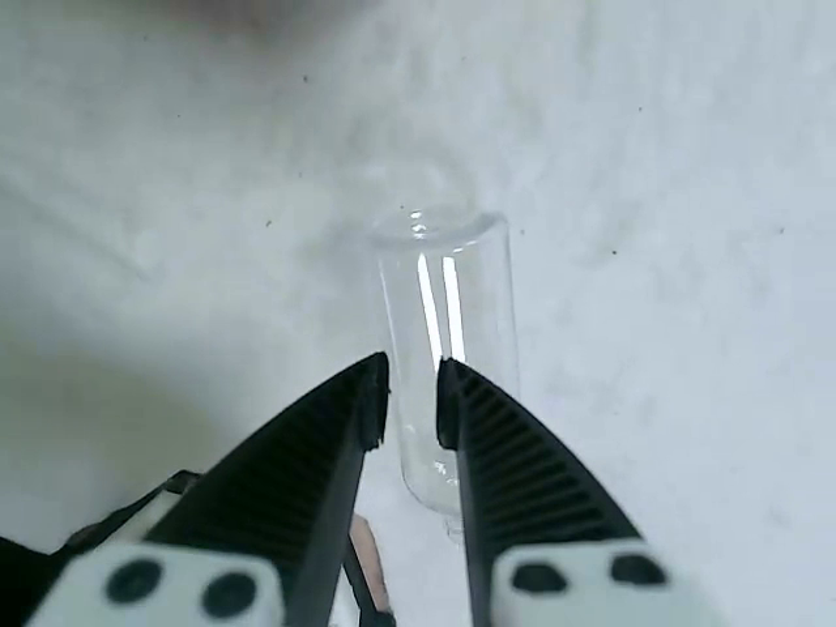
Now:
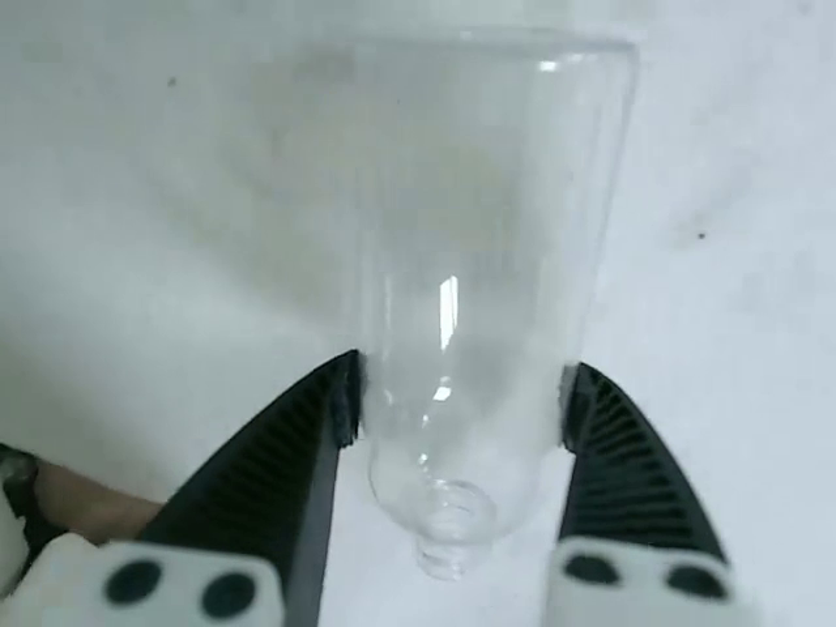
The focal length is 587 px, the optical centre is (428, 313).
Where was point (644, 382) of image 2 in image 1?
[598, 358]
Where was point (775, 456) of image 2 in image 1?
[710, 393]
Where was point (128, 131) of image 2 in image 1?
[228, 268]
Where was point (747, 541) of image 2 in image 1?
[712, 461]
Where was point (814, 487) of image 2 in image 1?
[749, 411]
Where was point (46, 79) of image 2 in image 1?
[173, 248]
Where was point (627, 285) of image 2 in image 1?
[566, 295]
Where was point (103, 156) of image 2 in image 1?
[215, 286]
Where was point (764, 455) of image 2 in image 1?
[702, 393]
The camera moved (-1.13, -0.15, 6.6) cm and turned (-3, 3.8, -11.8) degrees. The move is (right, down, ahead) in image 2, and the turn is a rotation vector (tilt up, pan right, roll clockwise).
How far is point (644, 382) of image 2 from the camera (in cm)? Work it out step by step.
Match in image 1: (598, 358)
Lens distortion: small
With the camera's turn undone = (598, 358) rotated by (3, -3.8, 11.8) degrees = (547, 356)
Shift in x = 547 - 644 = -97 px
Pixels from centre = 547 - 428 = 119 px
Depth = (focal length * move right - pixels from centre * move ahead) / shift = (587 * (-1.13) - 119 * 6.6) / (-97) = (-663.31 - 785.4) / (-97) = -1448.71 / (-97) = 14.9 cm
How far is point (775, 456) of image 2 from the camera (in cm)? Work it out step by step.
Match in image 1: (710, 393)
Lens distortion: small
With the camera's turn undone = (710, 393) rotated by (3, -3.8, 11.8) degrees = (644, 410)
Shift in x = 644 - 775 = -131 px
Pixels from centre = 644 - 428 = 216 px
Depth = (focal length * move right - pixels from centre * move ahead) / shift = (587 * (-1.13) - 216 * 6.6) / (-131) = (-663.31 - 1425.6) / (-131) = -2088.91 / (-131) = 15.9 cm
